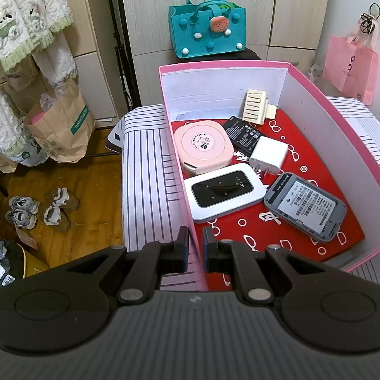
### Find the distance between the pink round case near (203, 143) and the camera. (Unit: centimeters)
Maybe 27.5 cm.

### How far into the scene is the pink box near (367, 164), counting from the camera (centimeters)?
It's roughly 18.1 cm from the lens.

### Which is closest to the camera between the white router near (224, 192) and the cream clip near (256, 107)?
I'd say the white router.

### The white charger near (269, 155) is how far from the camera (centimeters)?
Approximately 26.8 cm.

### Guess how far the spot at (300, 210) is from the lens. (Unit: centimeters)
23.1 cm from the camera.

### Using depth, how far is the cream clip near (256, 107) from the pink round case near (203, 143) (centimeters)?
Just about 10.8 cm.

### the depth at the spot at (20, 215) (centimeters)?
It's about 92.3 cm away.

